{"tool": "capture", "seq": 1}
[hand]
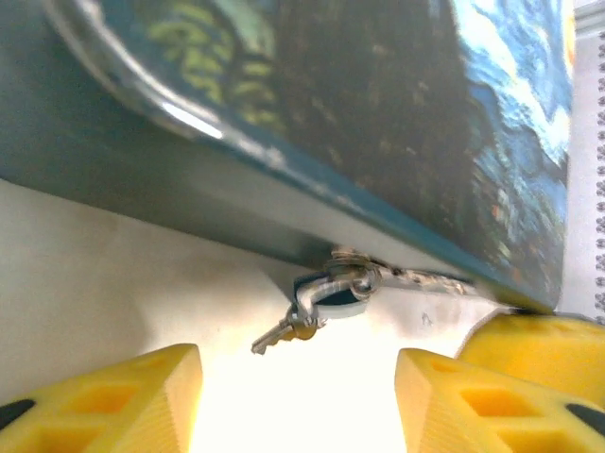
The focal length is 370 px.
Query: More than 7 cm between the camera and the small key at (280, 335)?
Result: yes
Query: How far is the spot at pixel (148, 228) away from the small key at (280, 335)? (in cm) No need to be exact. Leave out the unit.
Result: 6
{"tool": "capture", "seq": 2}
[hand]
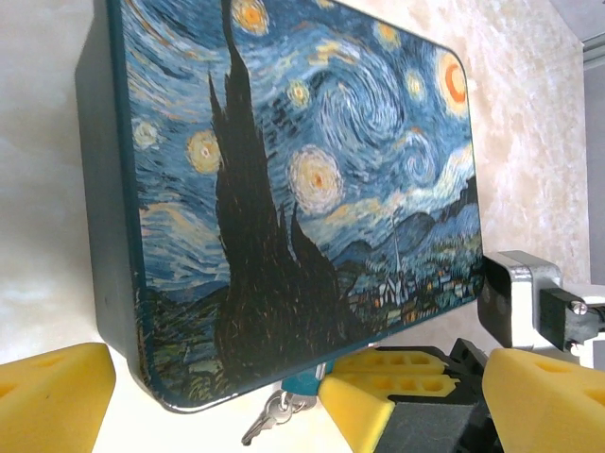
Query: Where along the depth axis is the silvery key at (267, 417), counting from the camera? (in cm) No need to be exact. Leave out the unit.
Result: 19
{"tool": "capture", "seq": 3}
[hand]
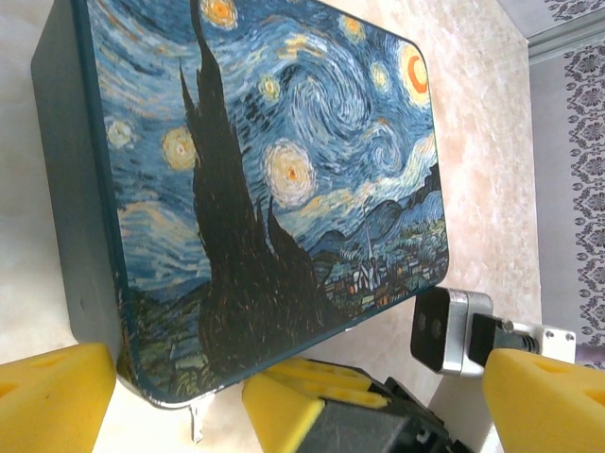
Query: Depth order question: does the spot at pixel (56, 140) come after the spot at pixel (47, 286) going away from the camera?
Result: no
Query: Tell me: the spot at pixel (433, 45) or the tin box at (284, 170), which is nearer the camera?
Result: tin box at (284, 170)
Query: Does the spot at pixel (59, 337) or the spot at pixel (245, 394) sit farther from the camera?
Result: spot at pixel (245, 394)
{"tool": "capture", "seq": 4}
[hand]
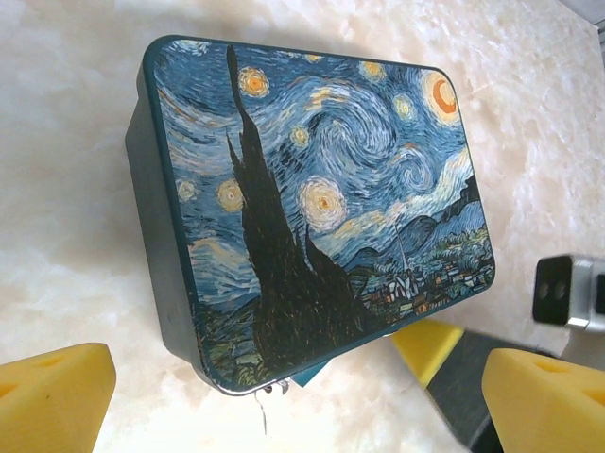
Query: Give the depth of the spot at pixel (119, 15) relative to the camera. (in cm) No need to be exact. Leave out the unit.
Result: 20
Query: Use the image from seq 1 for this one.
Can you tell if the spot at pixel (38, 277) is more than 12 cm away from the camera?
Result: no
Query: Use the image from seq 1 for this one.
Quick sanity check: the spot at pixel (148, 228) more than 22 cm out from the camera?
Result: no
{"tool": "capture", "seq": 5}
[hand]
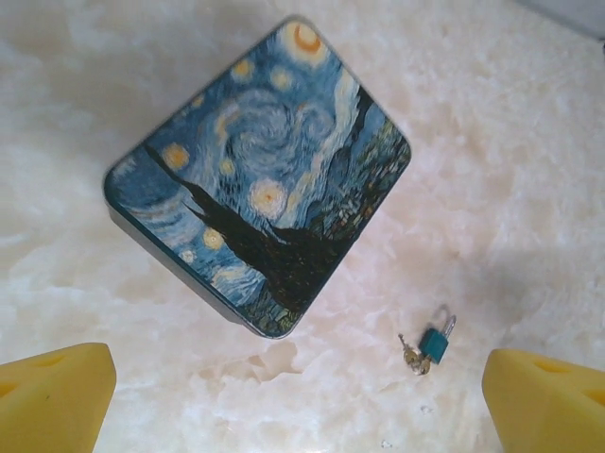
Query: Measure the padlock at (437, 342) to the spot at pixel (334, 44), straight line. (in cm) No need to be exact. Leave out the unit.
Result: 29
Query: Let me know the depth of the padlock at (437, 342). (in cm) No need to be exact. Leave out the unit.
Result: 34
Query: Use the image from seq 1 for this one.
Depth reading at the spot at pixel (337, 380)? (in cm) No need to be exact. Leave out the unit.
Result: 16
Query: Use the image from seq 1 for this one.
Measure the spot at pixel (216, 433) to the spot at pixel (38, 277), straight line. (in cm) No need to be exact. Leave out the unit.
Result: 7
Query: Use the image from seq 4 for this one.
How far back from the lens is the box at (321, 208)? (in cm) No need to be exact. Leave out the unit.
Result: 15
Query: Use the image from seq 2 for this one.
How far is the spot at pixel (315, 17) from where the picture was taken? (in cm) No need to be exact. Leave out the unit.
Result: 13
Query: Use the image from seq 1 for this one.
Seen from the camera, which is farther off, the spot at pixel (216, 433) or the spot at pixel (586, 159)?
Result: spot at pixel (586, 159)
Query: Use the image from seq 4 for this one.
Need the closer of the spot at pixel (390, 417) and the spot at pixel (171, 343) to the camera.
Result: spot at pixel (171, 343)
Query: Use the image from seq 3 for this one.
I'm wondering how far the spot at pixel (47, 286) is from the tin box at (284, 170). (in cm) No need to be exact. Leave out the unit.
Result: 10
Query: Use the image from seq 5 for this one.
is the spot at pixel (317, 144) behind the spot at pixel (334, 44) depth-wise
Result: no
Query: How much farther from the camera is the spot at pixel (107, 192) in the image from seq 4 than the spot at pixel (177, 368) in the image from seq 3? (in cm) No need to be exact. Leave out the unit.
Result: 8
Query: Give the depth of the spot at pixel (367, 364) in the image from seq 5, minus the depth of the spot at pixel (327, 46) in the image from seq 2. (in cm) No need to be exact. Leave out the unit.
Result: 19
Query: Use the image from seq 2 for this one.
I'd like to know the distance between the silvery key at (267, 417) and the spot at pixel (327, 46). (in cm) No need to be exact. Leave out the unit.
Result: 18
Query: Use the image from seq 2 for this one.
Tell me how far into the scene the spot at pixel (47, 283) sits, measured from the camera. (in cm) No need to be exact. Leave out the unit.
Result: 14
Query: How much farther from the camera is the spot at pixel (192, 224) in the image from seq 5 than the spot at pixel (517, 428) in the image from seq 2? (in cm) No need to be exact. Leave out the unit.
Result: 11
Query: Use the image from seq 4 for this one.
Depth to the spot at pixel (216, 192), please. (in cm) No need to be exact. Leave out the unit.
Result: 13
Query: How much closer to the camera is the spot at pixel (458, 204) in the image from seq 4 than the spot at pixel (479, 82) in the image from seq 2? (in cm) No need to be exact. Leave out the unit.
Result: 17
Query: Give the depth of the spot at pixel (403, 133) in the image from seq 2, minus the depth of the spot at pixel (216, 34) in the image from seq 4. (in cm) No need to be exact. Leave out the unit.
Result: -7
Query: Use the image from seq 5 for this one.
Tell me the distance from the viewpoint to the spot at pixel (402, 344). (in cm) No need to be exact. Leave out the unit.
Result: 34
